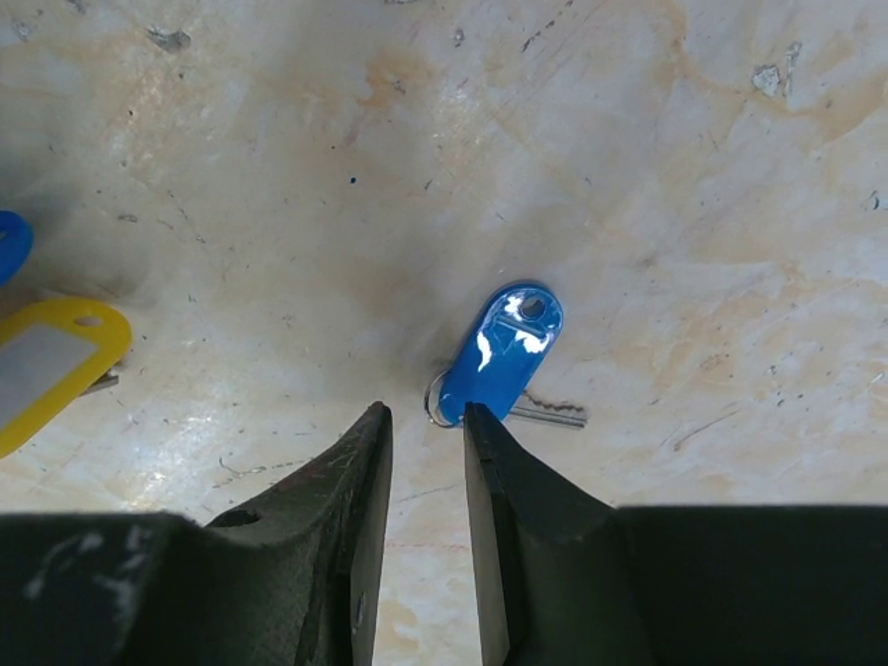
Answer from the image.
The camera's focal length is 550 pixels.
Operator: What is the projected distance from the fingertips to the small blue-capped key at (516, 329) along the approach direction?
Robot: 1.8 cm
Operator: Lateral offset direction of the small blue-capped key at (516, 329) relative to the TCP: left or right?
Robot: Right
